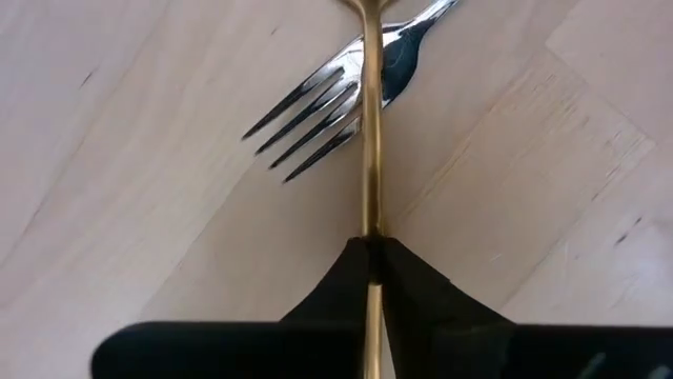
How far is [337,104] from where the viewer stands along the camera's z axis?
0.101 metres

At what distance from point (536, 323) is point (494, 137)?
6.4 centimetres

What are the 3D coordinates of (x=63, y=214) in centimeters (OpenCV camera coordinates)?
(-8.9, 0.7, 10.9)

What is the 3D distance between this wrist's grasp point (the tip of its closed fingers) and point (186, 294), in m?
0.063

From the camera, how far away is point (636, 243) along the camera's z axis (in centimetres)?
10.8

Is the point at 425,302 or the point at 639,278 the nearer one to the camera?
the point at 425,302

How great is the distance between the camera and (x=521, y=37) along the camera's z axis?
98mm

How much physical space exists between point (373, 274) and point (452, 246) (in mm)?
32

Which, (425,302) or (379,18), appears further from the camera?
(379,18)

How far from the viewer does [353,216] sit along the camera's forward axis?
0.352 feet

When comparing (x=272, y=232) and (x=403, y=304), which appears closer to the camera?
(x=403, y=304)

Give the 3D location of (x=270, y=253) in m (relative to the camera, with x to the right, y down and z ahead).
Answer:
(-0.022, 0.019, 0.110)

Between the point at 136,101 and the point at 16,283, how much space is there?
75 millimetres

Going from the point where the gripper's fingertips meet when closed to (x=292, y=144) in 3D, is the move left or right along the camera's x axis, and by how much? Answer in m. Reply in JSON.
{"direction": "left", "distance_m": 0.024}

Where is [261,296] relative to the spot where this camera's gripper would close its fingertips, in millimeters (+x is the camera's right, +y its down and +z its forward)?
(-36, 15, 3)

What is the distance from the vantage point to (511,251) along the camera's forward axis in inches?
4.27

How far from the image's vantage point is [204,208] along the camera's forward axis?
10.8 cm

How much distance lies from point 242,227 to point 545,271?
99 mm

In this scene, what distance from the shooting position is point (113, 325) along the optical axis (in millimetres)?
115

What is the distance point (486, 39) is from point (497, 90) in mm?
15

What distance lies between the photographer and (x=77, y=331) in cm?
11.5

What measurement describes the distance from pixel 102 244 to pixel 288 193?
64 mm

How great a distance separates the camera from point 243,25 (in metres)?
0.099

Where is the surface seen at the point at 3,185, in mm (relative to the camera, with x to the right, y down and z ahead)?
(-107, -2, 107)

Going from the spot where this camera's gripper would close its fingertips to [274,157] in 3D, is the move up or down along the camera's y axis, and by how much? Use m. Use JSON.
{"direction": "up", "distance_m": 0.030}
